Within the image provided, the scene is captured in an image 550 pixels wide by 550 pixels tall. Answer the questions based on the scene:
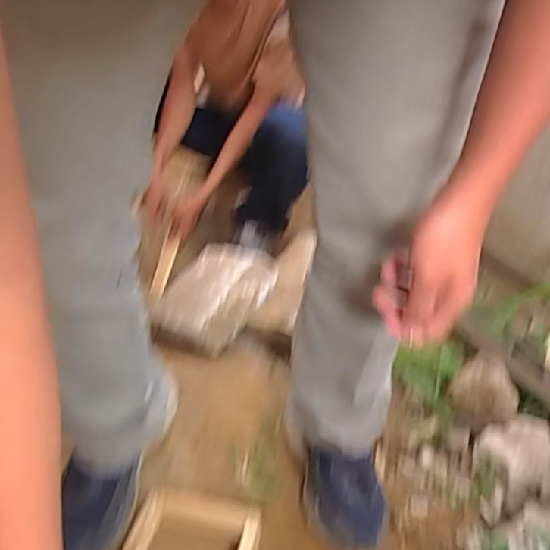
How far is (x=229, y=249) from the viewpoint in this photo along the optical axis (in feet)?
3.968

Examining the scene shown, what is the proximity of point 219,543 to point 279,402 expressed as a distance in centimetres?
33.9

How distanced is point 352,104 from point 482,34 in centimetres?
11.4

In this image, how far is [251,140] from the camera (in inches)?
51.30

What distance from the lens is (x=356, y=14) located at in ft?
1.643

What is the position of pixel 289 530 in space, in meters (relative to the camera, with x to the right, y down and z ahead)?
(0.019, 0.356, 0.790)

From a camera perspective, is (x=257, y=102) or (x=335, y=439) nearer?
(x=335, y=439)

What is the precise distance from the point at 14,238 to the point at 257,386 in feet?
2.528

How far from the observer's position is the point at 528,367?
1092 millimetres

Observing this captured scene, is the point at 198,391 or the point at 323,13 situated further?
the point at 198,391

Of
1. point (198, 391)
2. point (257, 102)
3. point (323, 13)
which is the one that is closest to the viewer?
point (323, 13)

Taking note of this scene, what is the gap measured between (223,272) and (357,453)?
1.528ft

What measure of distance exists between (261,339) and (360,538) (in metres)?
0.481

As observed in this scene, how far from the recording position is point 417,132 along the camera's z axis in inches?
21.02

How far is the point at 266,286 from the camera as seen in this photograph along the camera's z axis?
1.112 m

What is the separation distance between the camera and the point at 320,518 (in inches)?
32.14

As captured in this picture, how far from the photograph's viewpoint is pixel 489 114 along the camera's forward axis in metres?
0.448

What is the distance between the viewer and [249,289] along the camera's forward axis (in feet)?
3.567

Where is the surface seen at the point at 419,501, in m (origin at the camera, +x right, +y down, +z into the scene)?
(0.219, 0.348, 0.894)

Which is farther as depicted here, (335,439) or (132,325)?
(335,439)

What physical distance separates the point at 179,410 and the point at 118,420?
0.209 metres

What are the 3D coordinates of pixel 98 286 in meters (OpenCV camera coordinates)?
(-0.156, 0.011, 0.491)

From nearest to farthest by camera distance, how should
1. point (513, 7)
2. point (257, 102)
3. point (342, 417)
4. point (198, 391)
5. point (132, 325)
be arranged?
point (513, 7)
point (132, 325)
point (342, 417)
point (198, 391)
point (257, 102)
